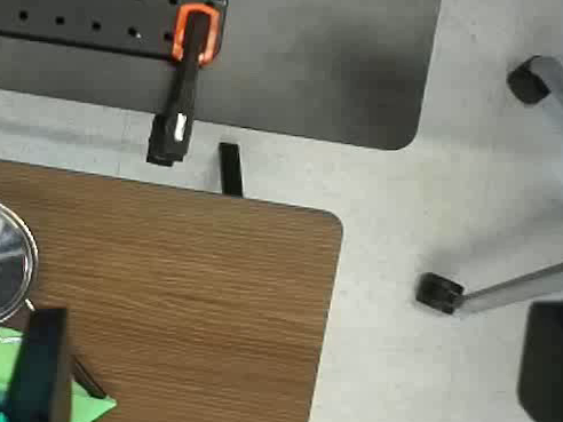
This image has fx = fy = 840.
<question>What's the distance to the spot at pixel (525, 118) from the camera position, in metres?</question>
<answer>1.44</answer>
<question>Tell me: the black bench at (340, 6) or the spot at pixel (496, 381), which is nearer the camera?</question>
<answer>black bench at (340, 6)</answer>
<question>Which of these two is further from the camera: the spot at pixel (561, 72), the table at (182, 278)?</question>
<answer>spot at pixel (561, 72)</answer>
<question>What's the distance to the spot at pixel (470, 148) from the camera position, in metres?</question>
<answer>1.43</answer>
<question>Distance between the spot at pixel (485, 70) and the table at (182, 278) please
Give it in metres.</question>
<answer>0.90</answer>
<question>How far into the scene is the spot at pixel (485, 70), counting from the camera, in metres?</question>
<answer>1.42</answer>
